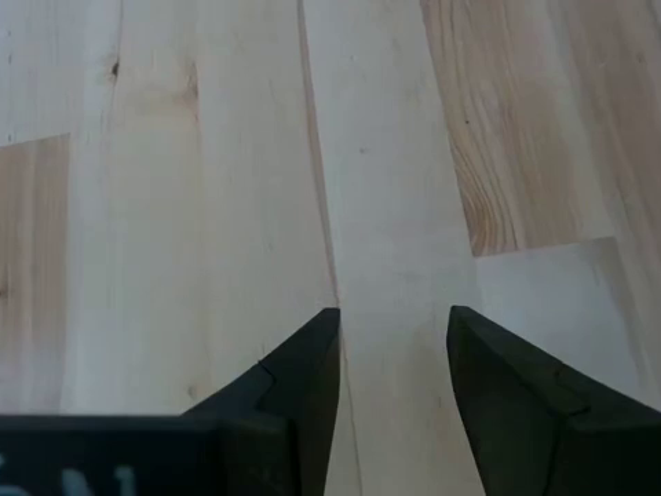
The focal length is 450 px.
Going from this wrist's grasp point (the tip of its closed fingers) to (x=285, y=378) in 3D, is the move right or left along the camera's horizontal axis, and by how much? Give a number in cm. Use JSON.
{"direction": "left", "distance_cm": 2.3}

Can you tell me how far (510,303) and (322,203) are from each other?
0.222ft

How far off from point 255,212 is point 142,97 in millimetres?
68

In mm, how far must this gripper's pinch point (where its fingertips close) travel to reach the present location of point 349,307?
34

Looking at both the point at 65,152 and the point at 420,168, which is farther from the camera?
the point at 65,152

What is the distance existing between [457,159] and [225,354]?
99 mm

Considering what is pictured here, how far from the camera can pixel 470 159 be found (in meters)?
0.146

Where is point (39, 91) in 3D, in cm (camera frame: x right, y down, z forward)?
(-11.6, -6.2, 18.3)

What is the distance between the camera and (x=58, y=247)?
0.164 metres

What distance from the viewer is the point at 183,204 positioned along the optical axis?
16.0 cm

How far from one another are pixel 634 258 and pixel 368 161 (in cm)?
8.8

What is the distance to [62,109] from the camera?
179 mm

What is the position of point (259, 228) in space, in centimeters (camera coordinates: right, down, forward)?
(-2.4, -0.7, 15.3)

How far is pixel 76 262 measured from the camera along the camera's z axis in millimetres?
161

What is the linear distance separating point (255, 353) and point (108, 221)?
7.3 cm

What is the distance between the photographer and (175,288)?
15.2 centimetres

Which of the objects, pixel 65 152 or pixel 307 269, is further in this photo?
pixel 65 152

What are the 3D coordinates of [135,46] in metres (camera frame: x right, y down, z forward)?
(-0.078, -0.080, 0.182)

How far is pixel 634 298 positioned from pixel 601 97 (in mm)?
67

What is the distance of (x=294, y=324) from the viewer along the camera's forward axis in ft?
0.466

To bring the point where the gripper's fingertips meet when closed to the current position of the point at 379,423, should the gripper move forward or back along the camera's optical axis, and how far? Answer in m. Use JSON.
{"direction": "forward", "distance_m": 0.022}

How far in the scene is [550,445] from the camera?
0.060 m

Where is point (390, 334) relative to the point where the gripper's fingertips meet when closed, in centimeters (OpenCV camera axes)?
(0.2, 0.7, 2.8)

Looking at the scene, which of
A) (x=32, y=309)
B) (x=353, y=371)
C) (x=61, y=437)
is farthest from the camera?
(x=32, y=309)

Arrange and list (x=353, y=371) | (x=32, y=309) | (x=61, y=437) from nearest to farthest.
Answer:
(x=61, y=437) < (x=353, y=371) < (x=32, y=309)

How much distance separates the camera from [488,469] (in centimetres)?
8.0
